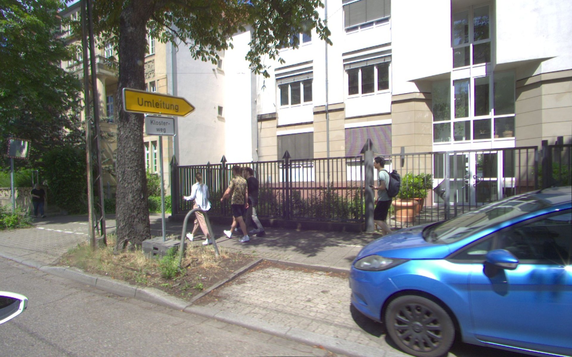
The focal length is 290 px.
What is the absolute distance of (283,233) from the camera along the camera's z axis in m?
8.06

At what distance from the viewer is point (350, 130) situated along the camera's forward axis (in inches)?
550

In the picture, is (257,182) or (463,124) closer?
(257,182)

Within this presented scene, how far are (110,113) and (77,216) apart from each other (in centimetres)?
1034

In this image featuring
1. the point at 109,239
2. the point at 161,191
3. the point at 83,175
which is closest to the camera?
the point at 109,239

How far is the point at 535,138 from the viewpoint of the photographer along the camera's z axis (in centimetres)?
1070

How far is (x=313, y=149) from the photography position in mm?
14765

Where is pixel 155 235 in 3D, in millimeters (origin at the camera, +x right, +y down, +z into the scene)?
(-3699, 1392, 8269)

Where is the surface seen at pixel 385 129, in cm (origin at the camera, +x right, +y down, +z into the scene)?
(445, -235, 1316)

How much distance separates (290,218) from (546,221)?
7816 mm

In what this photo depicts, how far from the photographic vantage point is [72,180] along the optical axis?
14358mm

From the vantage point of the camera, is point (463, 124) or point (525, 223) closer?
point (525, 223)

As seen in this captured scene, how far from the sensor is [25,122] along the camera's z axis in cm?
1516

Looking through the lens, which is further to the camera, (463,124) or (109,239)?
(463,124)

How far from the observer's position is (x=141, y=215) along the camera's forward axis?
5.67 m

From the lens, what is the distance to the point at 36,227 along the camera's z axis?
10.8 m

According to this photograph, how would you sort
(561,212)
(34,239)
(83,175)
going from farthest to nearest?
1. (83,175)
2. (34,239)
3. (561,212)

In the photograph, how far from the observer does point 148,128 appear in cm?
498

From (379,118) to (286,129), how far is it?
476 centimetres

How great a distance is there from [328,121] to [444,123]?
16.6ft

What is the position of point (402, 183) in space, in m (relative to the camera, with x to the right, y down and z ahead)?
(2.36, -0.01, 5.94)

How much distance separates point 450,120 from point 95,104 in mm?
13332

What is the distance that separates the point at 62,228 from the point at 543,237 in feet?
42.3
